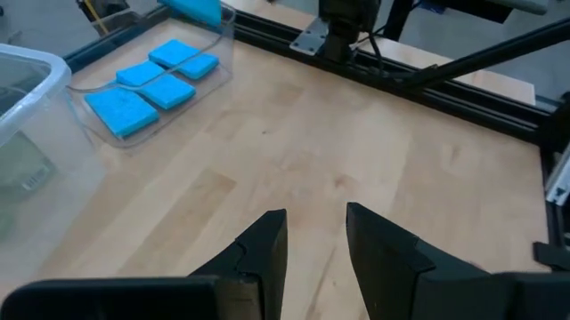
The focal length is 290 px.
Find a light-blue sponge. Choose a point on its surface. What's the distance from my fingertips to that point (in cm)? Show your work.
Where the fingertips would meet: pixel (314, 213), depth ≈ 11.0 cm
Light-blue sponge: pixel (126, 112), depth ≈ 40.0 cm
Ahead = object depth - fingertip depth = 40.0 - 11.0 = 29.0 cm
Right of the fingertips ≈ -23.5 cm
Down from the fingertips ≈ -9.0 cm
Total distance = √(ahead² + right² + down²) = √(29.0² + (-23.5)² + (-9.0)²) = 38.4 cm
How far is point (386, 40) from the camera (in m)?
0.607
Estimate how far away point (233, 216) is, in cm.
33.8
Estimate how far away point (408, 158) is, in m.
0.413
